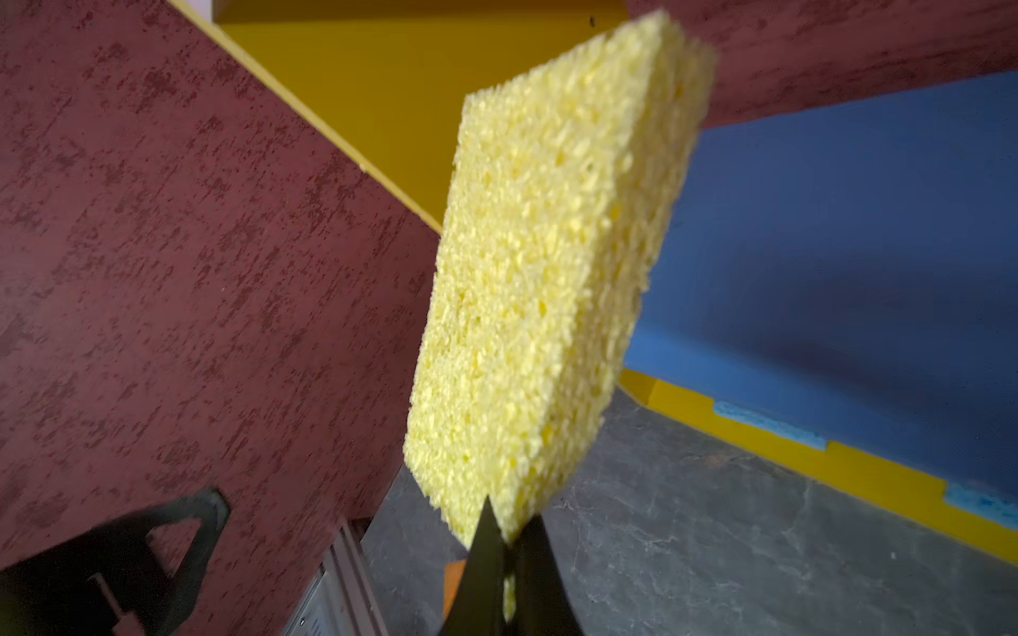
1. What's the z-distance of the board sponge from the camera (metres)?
0.069 m.
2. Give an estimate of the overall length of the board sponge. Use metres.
Somewhere around 0.116 m.
